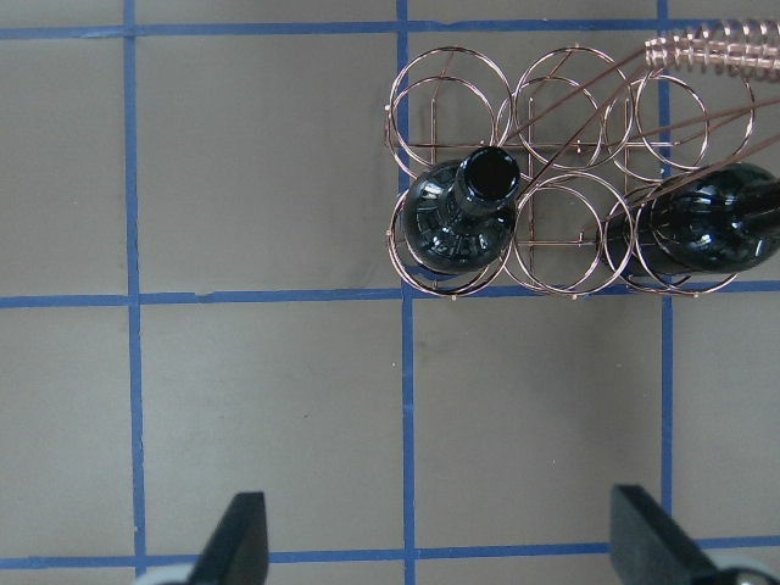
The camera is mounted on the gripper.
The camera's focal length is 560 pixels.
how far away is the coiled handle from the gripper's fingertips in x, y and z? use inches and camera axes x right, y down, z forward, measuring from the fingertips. (4.1, -5.5, 1.1)
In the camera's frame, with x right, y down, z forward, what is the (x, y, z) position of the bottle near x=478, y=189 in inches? (1.4, -1.8, 10.0)
